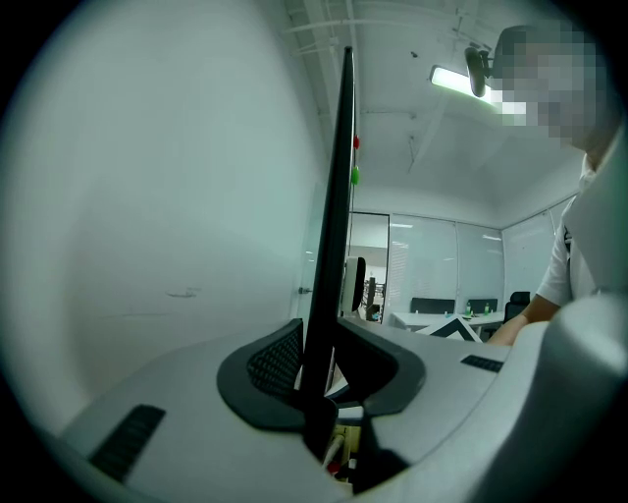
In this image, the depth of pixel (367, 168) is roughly 2.3 m.
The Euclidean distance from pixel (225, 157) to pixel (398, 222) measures 2.3 m.
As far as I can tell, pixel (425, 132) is 1.5 m from the camera.
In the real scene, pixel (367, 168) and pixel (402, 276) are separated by 1.9 m, point to point.
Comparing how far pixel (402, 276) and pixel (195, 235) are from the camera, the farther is pixel (402, 276).
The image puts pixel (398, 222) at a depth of 2.0 m.
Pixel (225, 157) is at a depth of 0.5 m.
